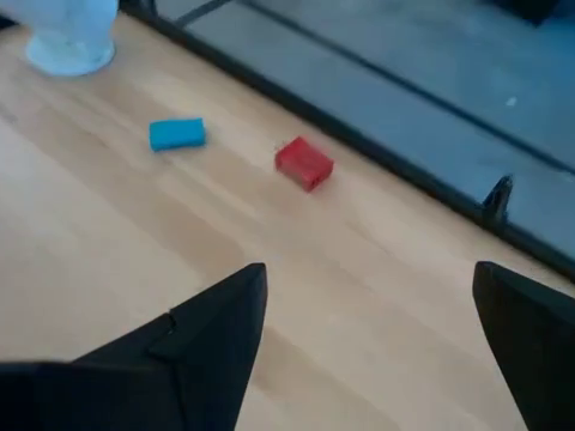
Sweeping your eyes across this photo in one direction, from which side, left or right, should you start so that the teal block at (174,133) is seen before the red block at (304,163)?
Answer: left
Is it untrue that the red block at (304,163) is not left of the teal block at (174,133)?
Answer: no
